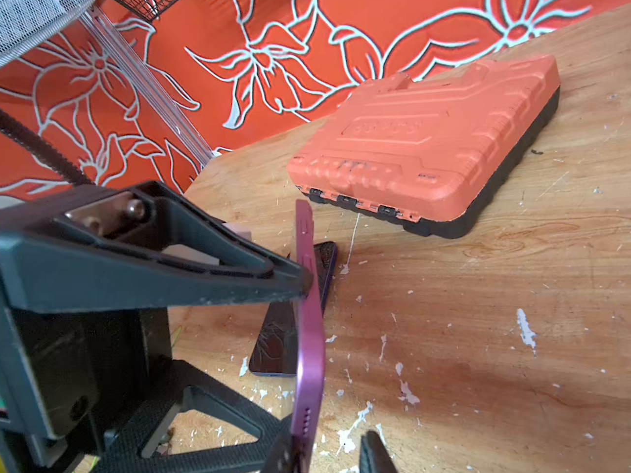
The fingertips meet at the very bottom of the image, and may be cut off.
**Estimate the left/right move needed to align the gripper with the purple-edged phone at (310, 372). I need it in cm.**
0.6 cm to the left

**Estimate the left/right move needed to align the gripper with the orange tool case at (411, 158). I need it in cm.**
7.5 cm to the right

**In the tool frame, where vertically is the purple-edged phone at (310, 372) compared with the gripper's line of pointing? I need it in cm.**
1.9 cm up

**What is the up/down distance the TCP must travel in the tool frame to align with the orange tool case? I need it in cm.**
3.3 cm up

